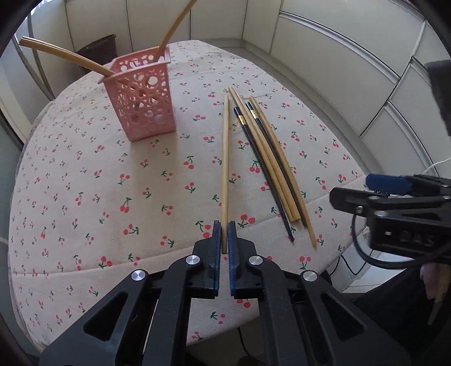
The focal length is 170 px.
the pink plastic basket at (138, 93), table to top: 10.1 centimeters
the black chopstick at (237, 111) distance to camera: 24.4 centimeters
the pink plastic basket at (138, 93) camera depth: 15.1 centimeters
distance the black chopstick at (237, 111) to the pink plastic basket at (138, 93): 14.5 centimeters
